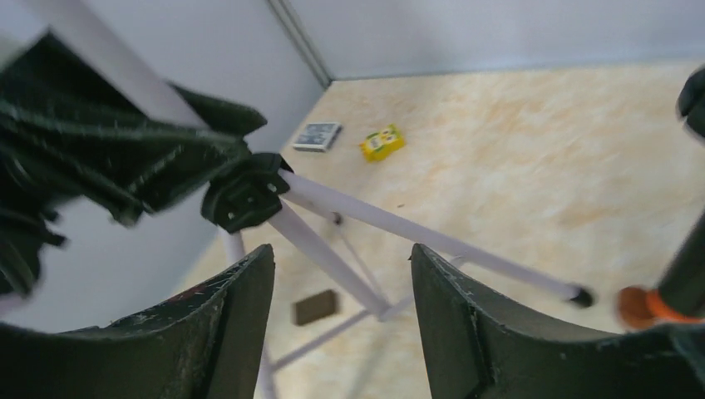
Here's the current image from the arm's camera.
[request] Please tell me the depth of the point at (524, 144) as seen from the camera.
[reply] About 483 mm.
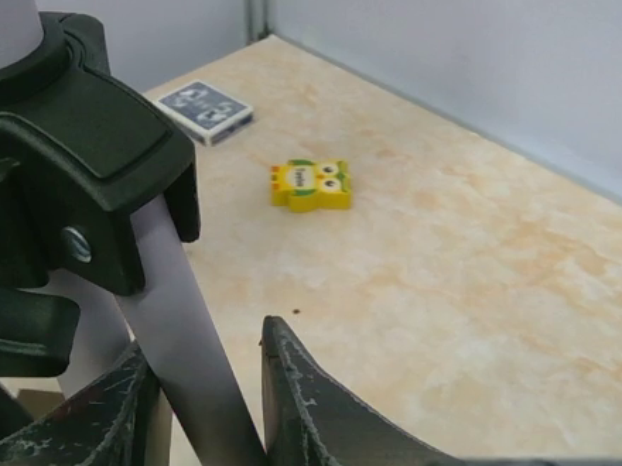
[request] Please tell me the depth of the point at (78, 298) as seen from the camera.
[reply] About 112 mm.
